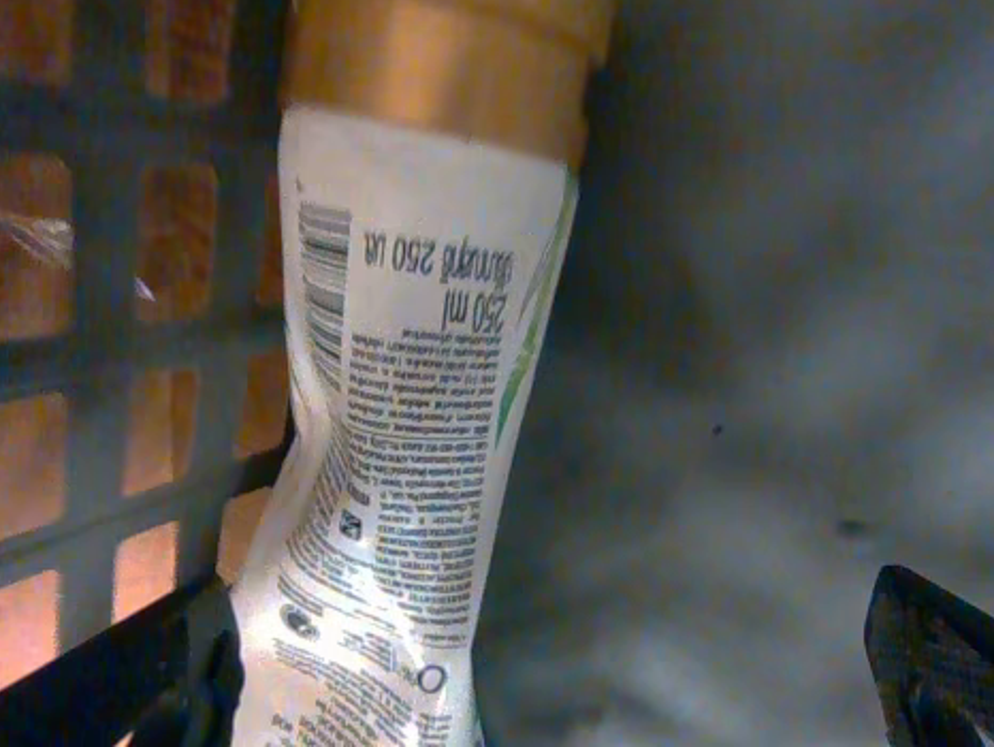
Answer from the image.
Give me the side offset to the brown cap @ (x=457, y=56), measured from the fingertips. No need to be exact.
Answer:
About 12mm to the left, I think.
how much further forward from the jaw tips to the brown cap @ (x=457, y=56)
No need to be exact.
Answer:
33mm along the approach axis.
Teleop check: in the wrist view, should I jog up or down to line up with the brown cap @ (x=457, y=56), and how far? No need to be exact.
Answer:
Estimate: 68mm up.
